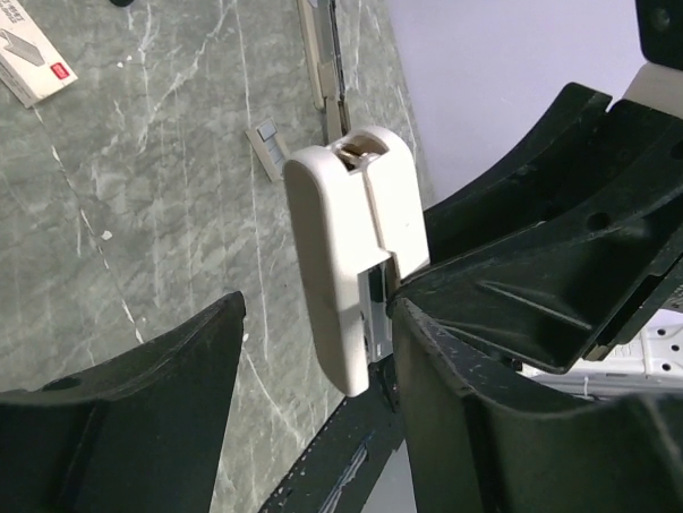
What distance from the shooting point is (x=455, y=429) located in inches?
2.87

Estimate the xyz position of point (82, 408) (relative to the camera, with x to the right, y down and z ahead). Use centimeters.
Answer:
(-3.3, 1.9, 5.6)

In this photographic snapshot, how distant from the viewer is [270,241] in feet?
1.358

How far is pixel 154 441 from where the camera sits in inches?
3.06

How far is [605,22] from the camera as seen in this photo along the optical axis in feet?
2.047

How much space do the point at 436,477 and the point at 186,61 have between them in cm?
36.3

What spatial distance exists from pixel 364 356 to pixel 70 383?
0.115 m

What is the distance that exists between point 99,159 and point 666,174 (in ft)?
0.989

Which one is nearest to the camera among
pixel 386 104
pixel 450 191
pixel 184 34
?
pixel 184 34

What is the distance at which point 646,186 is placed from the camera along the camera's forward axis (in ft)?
0.484

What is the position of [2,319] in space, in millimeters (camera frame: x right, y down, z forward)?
(-181, 34, 231)

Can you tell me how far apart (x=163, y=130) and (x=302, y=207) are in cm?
23.0

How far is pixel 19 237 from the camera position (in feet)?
0.793

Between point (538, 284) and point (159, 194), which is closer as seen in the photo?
point (538, 284)

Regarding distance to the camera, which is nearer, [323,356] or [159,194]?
[323,356]

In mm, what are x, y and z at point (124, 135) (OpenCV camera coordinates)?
(-150, -84, 301)

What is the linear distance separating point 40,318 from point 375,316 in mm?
198

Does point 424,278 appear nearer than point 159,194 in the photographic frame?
Yes

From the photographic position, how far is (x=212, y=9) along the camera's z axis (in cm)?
38.2

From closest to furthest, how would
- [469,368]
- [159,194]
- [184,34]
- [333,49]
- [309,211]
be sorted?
[469,368]
[309,211]
[159,194]
[184,34]
[333,49]

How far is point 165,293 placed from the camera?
31.6 cm

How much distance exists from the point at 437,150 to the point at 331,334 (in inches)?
26.88

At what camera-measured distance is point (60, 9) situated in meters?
0.273
